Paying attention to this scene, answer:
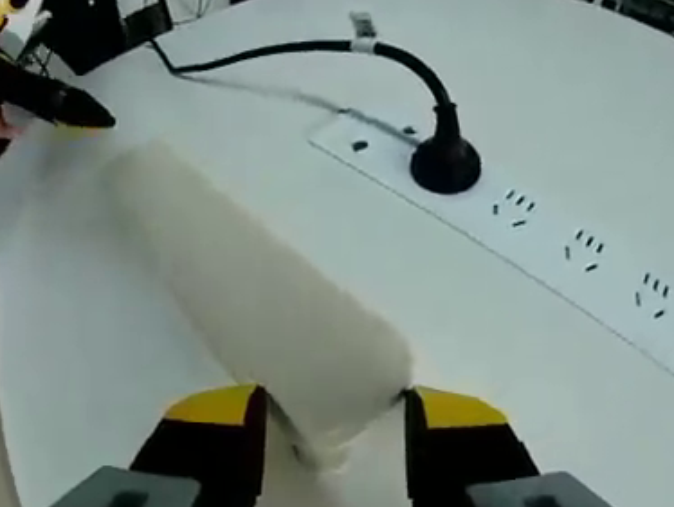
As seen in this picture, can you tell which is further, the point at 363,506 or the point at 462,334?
the point at 462,334

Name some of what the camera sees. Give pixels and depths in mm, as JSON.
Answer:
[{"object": "power strip", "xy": [559, 237], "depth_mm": 158}]

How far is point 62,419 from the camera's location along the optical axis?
0.414 ft

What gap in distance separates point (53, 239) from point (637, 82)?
50.2 centimetres

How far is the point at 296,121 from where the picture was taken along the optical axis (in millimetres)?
244

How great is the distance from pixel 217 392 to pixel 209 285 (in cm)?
7.2

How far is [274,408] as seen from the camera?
124 mm

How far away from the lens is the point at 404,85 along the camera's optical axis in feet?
0.853

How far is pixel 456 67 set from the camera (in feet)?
0.901

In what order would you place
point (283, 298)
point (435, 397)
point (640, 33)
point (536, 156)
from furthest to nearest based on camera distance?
1. point (640, 33)
2. point (536, 156)
3. point (283, 298)
4. point (435, 397)

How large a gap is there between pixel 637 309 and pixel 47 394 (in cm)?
27.2

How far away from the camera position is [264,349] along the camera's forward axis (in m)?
0.141

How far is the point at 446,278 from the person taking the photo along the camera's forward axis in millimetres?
154

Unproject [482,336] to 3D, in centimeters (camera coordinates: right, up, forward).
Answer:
(5.5, -3.2, 13.5)

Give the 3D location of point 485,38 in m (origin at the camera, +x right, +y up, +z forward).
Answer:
(0.151, 0.212, 0.316)

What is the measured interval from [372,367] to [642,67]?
1.358ft

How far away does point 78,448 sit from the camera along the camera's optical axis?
0.387 ft

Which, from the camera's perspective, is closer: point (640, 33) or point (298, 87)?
point (298, 87)
